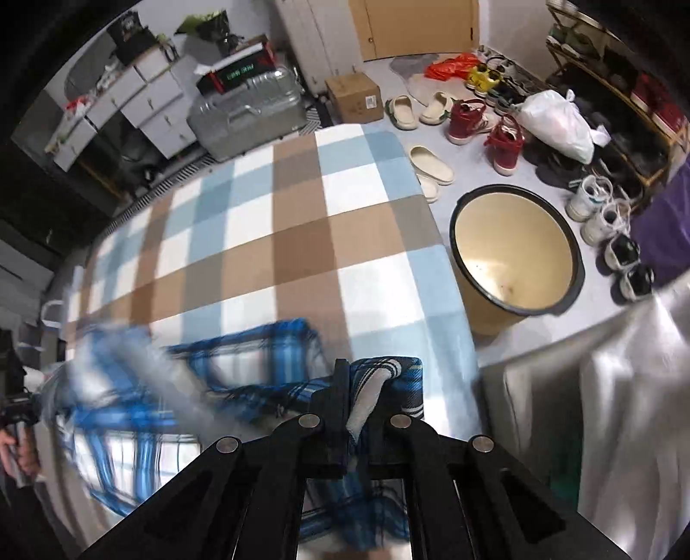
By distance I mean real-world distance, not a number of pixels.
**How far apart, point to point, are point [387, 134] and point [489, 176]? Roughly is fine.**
62 centimetres

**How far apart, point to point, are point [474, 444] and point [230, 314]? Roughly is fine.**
25 centimetres

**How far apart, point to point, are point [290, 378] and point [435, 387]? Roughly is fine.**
11 centimetres

